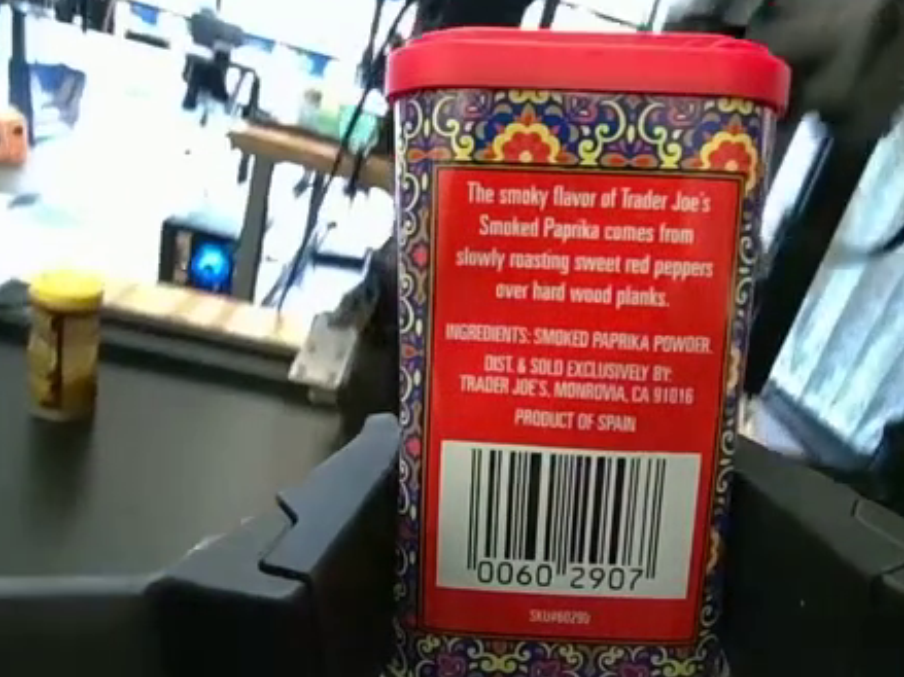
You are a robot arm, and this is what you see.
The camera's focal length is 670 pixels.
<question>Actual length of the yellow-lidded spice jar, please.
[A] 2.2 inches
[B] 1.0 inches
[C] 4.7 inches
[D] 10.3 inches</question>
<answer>[C]</answer>
